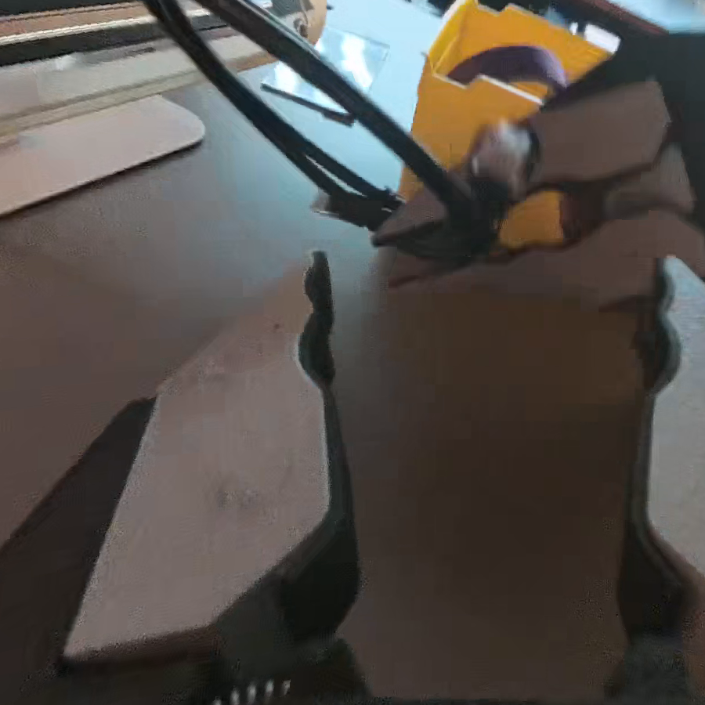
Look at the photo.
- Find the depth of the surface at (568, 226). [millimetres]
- Its depth is about 203 mm.
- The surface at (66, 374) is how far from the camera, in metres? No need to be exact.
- Close to 0.27 m.
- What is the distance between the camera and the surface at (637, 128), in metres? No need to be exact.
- The depth is 0.18 m.
